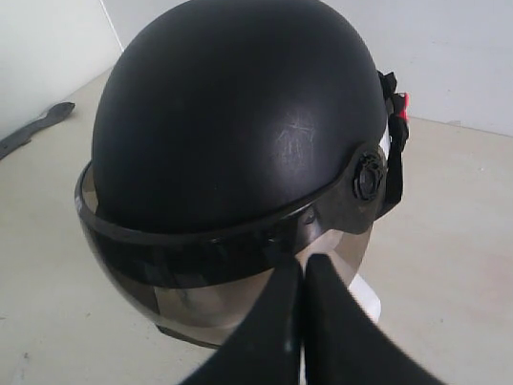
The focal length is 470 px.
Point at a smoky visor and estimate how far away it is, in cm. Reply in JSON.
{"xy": [196, 283], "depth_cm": 28.6}
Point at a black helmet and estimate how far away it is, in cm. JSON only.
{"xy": [245, 153], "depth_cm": 26.8}
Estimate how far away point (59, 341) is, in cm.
60.7
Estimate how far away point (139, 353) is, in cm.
57.5
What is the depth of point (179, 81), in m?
0.280
